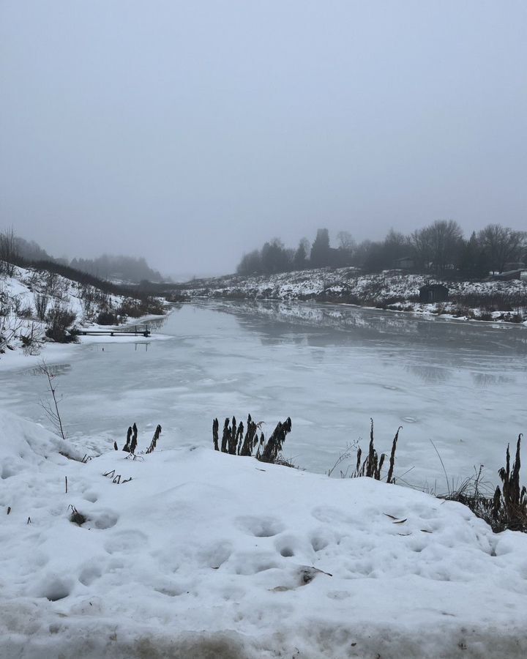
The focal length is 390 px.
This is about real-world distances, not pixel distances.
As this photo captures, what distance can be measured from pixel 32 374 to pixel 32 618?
8.86 metres

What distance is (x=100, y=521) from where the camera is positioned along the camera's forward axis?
108 inches

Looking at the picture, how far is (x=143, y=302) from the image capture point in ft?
113

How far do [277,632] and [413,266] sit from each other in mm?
73786

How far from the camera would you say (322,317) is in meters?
29.8

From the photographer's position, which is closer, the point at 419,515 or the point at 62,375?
the point at 419,515

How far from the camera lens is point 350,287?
65875 mm

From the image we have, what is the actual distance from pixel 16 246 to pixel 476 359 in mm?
28557

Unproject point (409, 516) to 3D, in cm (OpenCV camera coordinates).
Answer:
(110, 140, 295)

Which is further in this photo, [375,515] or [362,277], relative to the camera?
[362,277]

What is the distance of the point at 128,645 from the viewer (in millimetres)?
1646

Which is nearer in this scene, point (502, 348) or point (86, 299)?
point (502, 348)

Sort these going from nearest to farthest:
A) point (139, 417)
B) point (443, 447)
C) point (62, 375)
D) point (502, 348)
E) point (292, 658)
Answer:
1. point (292, 658)
2. point (443, 447)
3. point (139, 417)
4. point (62, 375)
5. point (502, 348)

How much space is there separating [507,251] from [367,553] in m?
68.7

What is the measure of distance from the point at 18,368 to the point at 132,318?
15968 mm

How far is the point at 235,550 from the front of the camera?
238 cm

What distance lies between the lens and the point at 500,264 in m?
55.8

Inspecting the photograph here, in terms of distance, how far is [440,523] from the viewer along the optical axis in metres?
2.87

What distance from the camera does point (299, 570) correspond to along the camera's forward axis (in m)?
2.23

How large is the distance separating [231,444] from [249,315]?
27.7 meters

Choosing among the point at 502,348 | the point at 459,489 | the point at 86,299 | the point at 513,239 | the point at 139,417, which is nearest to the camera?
the point at 459,489

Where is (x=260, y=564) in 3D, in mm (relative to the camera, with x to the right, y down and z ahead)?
(-15, 1378, 2301)

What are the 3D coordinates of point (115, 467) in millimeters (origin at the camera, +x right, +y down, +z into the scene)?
(-1418, 1320, 3760)
